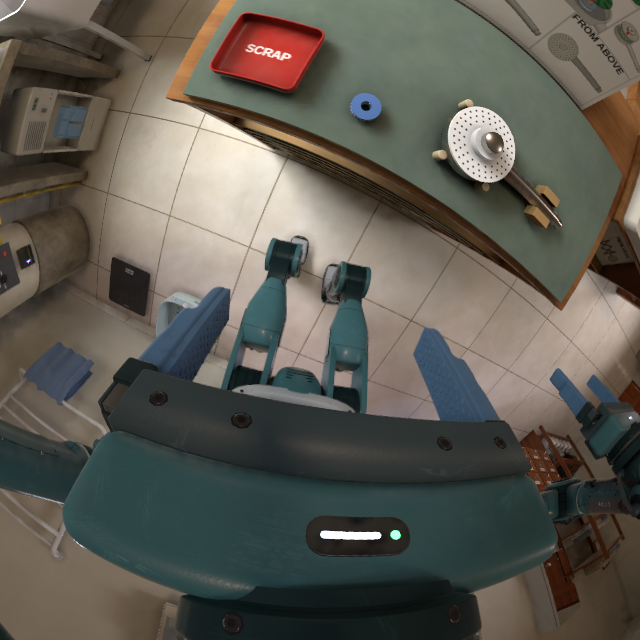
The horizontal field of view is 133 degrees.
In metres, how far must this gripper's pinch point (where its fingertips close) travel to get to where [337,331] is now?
0.577

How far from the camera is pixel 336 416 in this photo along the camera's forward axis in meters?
0.064

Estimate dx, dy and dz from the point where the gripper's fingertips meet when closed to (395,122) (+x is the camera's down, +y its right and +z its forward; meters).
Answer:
(-0.272, 0.099, 0.147)

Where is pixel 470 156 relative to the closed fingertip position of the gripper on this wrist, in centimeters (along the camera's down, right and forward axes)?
(-21.8, 19.5, 12.9)

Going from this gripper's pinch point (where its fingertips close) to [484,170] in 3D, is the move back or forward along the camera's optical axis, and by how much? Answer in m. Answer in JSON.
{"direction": "forward", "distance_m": 0.136}

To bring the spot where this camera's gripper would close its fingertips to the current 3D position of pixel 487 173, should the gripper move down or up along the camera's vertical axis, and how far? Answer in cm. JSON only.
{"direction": "up", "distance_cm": 20.2}

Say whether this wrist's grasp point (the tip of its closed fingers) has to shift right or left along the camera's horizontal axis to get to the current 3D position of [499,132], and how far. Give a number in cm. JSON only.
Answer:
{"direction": "right", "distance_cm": 24.2}

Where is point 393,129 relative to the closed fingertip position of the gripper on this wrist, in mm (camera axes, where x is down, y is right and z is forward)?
(-262, 96, 152)

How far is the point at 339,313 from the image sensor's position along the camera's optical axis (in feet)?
2.510

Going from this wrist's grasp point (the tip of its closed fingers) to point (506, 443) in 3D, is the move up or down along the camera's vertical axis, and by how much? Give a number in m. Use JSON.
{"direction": "down", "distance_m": 0.034}

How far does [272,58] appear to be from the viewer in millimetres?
252

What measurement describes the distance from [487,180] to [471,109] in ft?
0.336

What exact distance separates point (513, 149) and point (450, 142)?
0.106m

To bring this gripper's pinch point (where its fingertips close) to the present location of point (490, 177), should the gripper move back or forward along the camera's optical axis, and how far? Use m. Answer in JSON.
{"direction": "forward", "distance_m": 0.140}

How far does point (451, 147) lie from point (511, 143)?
0.338ft

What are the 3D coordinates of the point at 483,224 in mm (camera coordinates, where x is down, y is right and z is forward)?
(-150, 256, 361)

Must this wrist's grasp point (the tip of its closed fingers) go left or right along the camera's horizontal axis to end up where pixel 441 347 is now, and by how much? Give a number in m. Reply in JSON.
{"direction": "right", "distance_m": 0.059}

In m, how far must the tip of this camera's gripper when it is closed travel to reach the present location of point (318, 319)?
1.289

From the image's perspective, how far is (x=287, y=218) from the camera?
47.04 inches

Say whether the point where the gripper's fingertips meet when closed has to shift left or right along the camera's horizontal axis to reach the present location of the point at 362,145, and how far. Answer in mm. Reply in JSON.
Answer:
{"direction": "right", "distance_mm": 53}
